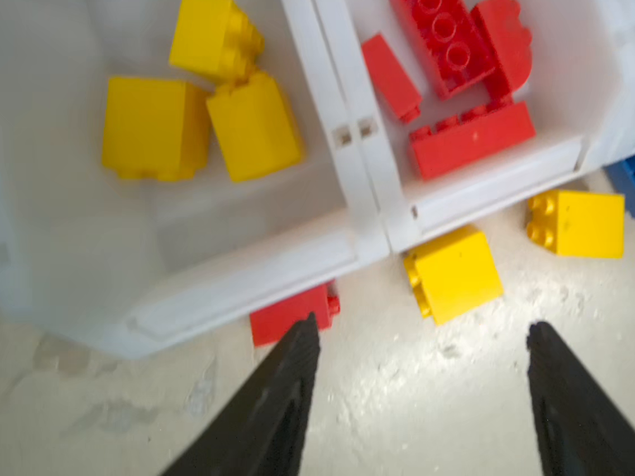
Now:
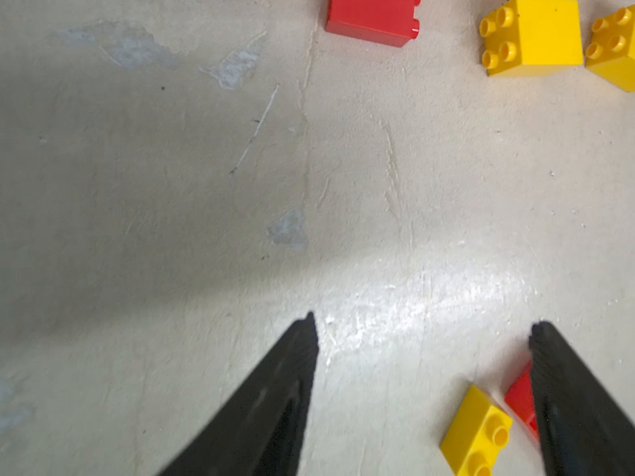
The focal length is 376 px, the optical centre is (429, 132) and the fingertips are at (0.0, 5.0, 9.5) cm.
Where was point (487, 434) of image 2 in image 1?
out of view
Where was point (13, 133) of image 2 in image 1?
out of view
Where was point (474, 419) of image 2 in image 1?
out of view
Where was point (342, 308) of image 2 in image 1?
out of view
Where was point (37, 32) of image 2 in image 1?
[53, 436]
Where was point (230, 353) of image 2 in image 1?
out of view
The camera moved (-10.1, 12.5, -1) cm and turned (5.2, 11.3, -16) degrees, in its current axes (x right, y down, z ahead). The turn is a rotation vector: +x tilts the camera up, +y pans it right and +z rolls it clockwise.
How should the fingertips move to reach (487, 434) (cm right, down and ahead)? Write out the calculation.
In image 1: out of view, so can't triangulate
Estimated depth: about 17.1 cm
Right of the camera: about 2.6 cm
Down from the camera: about 12.9 cm
Offset = (right, down, depth) - fingertips = (2.6, 12.9, 17.1) - (0.0, 5.0, 9.5) = (2.6, 7.9, 7.6) cm
Would closing now pinch that exact spot? no
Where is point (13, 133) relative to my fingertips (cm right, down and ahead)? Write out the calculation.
In image 1: out of view, so can't triangulate
Estimated depth: about 13.2 cm
Right of the camera = (x - centre x) * depth / focal length = (13 - 429) * 13.2 / 376 = -14.6 cm
Down from the camera = (y - centre y) * depth / focal length = (133 - 132) * 13.2 / 376 = 0.0 cm
Offset = (right, down, depth) - fingertips = (-14.6, 0.0, 13.2) - (0.0, 5.0, 9.5) = (-14.6, -5.0, 3.7) cm
Would closing now pinch that exact spot? no
